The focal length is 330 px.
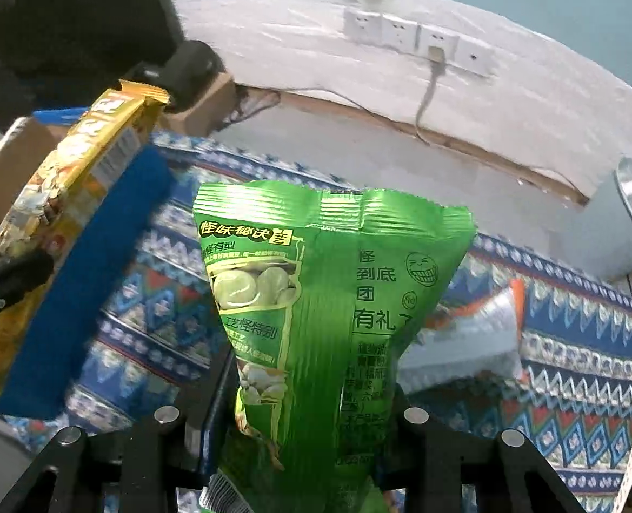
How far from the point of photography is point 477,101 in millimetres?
658

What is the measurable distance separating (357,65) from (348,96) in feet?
0.360

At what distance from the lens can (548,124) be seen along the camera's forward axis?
1.983 feet

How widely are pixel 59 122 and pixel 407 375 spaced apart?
44.8 cm

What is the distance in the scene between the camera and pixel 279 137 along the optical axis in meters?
0.846

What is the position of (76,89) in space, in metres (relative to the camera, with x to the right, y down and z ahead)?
(-0.540, -0.397, 0.550)

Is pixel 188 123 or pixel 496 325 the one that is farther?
pixel 188 123

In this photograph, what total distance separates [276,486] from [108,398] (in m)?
0.241

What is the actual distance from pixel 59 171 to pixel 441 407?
0.319 meters

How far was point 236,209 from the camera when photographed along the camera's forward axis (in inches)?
3.05

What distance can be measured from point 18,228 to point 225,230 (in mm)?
125

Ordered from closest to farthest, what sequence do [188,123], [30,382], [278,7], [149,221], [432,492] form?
[432,492]
[30,382]
[149,221]
[278,7]
[188,123]

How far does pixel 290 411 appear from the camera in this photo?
0.073 m

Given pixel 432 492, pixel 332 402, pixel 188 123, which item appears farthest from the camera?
pixel 188 123

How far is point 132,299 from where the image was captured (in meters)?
0.267

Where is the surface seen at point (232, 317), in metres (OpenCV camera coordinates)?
(-0.019, 0.014, 0.073)

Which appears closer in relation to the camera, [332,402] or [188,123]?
[332,402]

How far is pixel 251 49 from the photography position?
759 mm

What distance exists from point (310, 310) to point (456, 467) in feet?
0.160

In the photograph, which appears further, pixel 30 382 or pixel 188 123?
pixel 188 123

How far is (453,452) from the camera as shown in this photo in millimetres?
62

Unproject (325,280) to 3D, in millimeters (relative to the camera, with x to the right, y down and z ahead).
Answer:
(2, 5, 74)

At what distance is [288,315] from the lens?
72 mm
